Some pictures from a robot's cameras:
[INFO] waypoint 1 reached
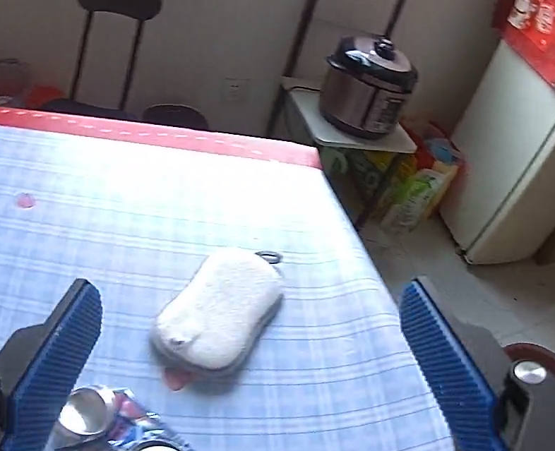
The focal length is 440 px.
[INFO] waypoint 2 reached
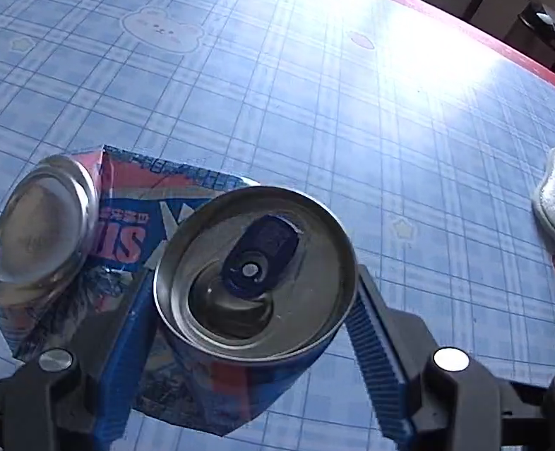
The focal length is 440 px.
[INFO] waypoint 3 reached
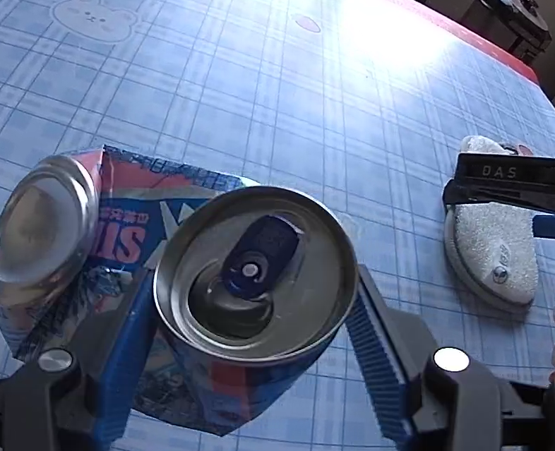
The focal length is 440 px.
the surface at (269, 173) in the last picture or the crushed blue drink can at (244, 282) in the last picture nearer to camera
the crushed blue drink can at (244, 282) in the last picture
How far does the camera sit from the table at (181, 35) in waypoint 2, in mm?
roughly 303 mm
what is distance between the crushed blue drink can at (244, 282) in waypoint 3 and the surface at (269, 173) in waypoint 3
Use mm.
roughly 155 mm
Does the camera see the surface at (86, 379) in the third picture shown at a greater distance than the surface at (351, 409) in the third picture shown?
nope
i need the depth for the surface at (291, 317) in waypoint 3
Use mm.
roughly 108 mm
